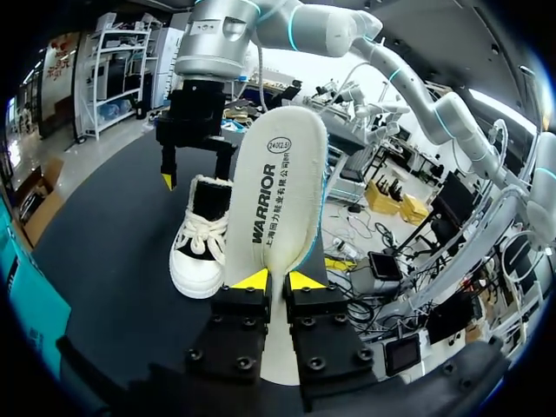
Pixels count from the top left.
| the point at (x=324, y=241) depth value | 1.512 m |
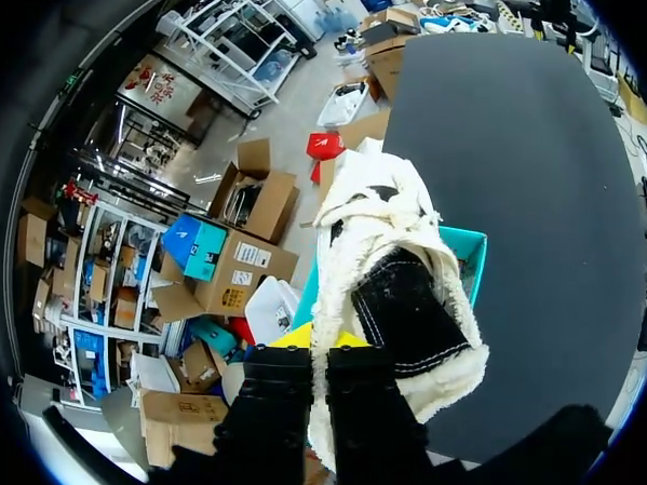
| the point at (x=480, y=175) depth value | 0.347 m |
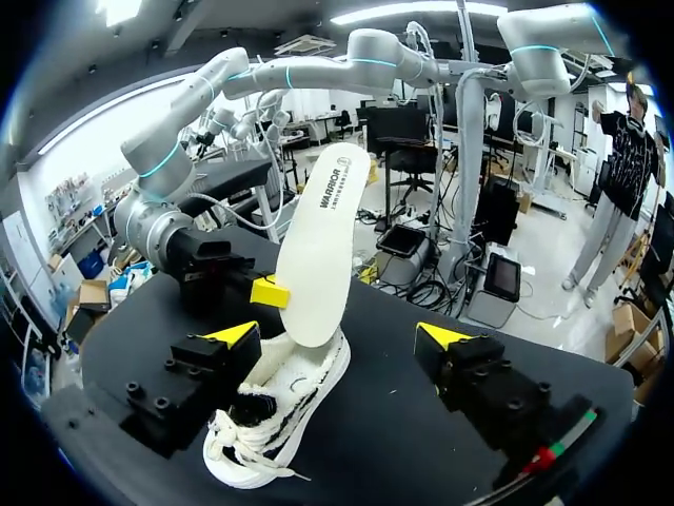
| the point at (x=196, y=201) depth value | 1.047 m |
